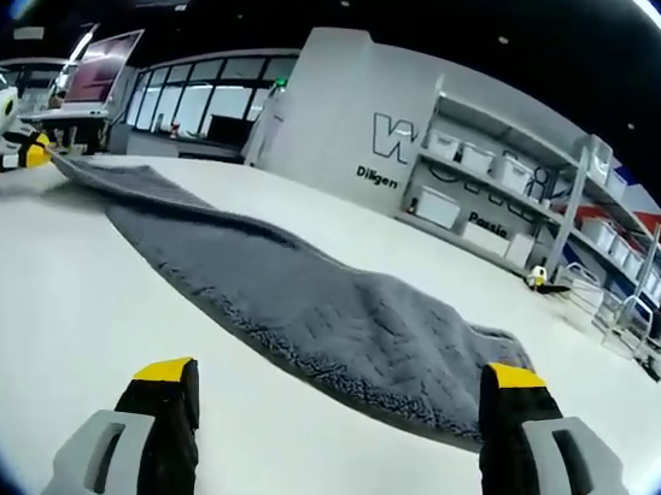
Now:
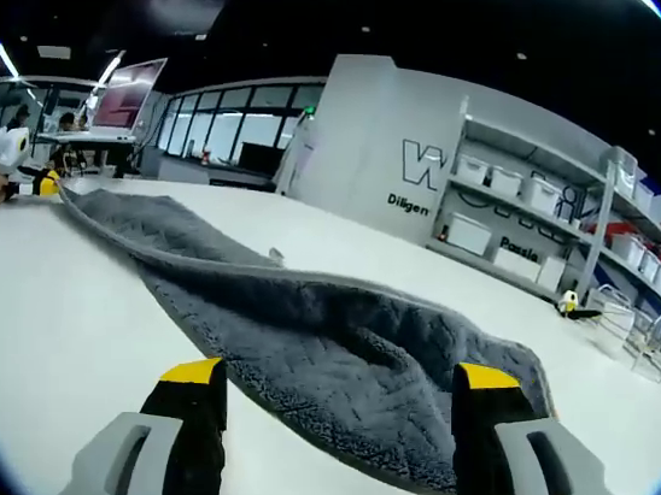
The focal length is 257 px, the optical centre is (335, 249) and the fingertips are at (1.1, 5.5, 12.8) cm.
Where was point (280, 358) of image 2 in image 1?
[301, 325]
